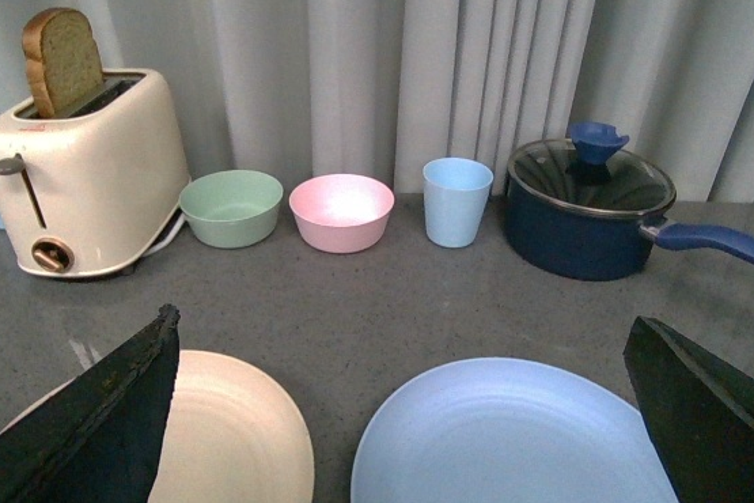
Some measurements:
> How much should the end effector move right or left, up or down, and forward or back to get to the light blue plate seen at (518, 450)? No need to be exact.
right: 108 millimetres, down: 269 millimetres, forward: 170 millimetres
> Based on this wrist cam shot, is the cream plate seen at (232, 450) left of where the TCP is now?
yes
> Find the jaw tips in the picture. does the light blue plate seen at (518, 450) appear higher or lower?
lower
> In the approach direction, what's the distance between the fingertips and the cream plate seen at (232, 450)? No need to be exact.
165 millimetres
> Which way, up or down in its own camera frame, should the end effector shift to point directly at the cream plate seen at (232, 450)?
down
